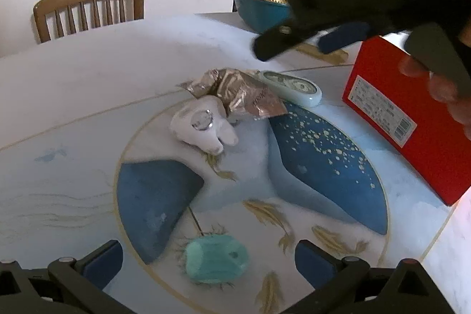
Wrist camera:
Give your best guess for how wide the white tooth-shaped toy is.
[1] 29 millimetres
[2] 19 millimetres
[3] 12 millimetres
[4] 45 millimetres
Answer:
[4] 45 millimetres
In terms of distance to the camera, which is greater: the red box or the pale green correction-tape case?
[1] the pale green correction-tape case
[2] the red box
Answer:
[1] the pale green correction-tape case
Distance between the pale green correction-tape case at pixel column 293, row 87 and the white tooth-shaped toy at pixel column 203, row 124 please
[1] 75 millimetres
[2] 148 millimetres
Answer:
[2] 148 millimetres
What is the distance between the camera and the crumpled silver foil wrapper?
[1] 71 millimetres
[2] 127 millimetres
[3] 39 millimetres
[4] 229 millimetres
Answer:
[4] 229 millimetres
